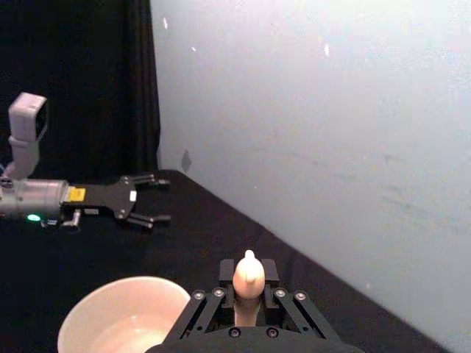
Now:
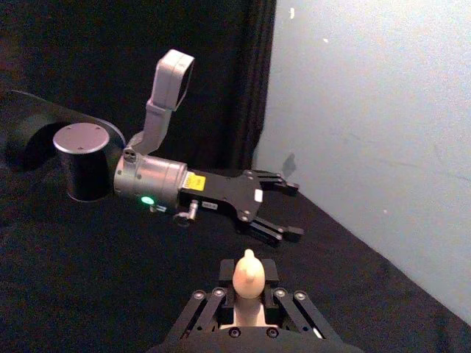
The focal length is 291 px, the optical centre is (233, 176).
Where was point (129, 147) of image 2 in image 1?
[5, 176]
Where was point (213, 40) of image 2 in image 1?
[95, 52]
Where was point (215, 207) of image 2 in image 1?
[96, 211]
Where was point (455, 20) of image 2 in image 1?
[268, 37]
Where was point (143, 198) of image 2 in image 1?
[29, 217]
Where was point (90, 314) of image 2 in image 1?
out of view
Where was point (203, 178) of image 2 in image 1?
[83, 189]
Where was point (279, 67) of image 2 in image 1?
[163, 73]
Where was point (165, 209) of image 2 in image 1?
[56, 222]
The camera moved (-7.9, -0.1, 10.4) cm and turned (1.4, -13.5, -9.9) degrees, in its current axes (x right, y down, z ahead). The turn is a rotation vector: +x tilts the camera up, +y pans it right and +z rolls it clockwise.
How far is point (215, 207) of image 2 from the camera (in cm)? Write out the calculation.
In image 1: (96, 211)
Lens distortion: small
Corrected for the turn = (96, 211) rotated by (-1.4, 13.5, 9.9) degrees = (168, 199)
Parallax in x = 168 - 215 = -47 px
Pixels from centre = 168 - 233 = -65 px
Depth = (focal length * move right - pixels from centre * move ahead) / parallax = (291 * (-7.9) - (-65) * 10.4) / (-47) = (-2298.9 - (-676)) / (-47) = -1622.9 / (-47) = 34.5 cm
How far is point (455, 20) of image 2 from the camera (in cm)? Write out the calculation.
In image 1: (268, 37)
Lens distortion: small
Corrected for the turn = (268, 37) rotated by (-1.4, 13.5, 9.9) degrees = (365, 51)
Parallax in x = 365 - 455 = -90 px
Pixels from centre = 365 - 233 = 132 px
Depth = (focal length * move right - pixels from centre * move ahead) / parallax = (291 * (-7.9) - 132 * 10.4) / (-90) = (-2298.9 - 1372.8) / (-90) = -3671.7 / (-90) = 40.8 cm
